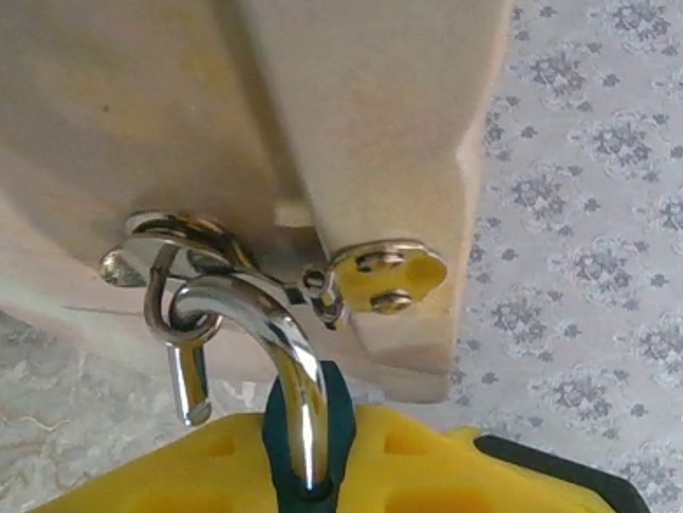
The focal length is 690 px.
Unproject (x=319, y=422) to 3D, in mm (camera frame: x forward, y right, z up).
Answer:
(79, -3, -19)

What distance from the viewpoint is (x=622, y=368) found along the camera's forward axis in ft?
2.092

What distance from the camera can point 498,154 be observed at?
656 millimetres

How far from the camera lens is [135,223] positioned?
0.265 feet

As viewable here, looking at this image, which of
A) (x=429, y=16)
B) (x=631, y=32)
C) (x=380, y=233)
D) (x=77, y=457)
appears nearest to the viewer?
(x=429, y=16)

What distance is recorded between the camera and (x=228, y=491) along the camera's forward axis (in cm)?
7.2

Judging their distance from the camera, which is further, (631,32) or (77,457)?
(631,32)

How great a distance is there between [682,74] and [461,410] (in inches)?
14.41

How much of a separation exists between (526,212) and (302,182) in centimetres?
61.2

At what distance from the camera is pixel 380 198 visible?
67mm

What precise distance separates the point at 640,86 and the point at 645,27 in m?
0.055

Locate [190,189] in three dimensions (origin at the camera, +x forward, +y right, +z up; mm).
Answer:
(72, -16, 7)

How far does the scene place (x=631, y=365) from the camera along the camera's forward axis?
2.088 ft

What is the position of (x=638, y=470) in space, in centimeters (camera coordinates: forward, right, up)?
(63.5, 25.9, -18.6)

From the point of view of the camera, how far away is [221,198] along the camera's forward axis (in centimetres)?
7.3

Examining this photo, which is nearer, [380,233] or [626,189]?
[380,233]

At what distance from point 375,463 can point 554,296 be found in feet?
1.972

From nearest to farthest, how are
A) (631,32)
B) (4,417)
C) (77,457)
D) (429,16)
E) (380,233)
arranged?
(429,16), (380,233), (4,417), (77,457), (631,32)

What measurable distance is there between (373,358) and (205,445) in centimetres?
4.4

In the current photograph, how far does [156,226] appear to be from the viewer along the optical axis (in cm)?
7.9

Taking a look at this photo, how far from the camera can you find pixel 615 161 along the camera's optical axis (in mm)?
637

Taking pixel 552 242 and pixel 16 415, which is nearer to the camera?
pixel 16 415
